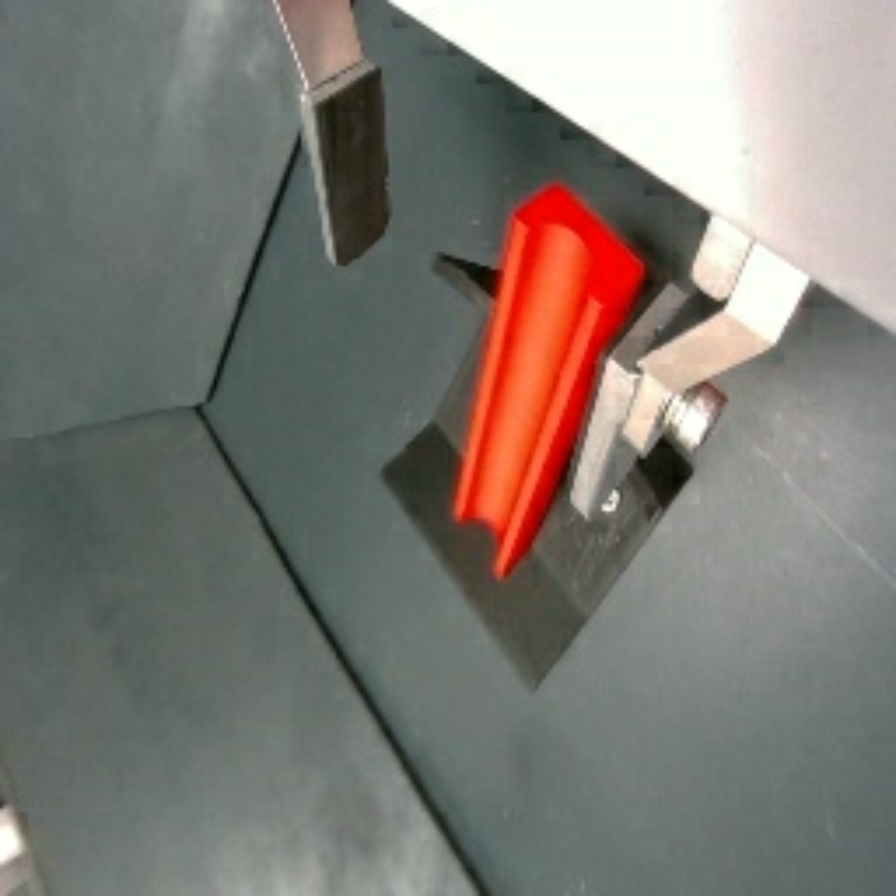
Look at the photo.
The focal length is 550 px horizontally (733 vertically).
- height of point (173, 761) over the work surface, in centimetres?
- Its height is 8.7 cm.
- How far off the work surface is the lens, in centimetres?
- It's 27.5 cm up.
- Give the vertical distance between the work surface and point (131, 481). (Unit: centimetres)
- It's 5.0 cm up.
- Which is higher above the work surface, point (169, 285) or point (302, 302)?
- Point (169, 285) is higher.
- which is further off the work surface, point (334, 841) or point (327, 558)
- Point (334, 841) is higher.
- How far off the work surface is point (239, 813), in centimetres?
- Its height is 7.3 cm.
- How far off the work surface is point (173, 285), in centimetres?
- It's 3.8 cm up.
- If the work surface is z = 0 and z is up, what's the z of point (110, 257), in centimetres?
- It's 6.8 cm up.
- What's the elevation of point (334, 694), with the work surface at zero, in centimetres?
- Its height is 1.7 cm.
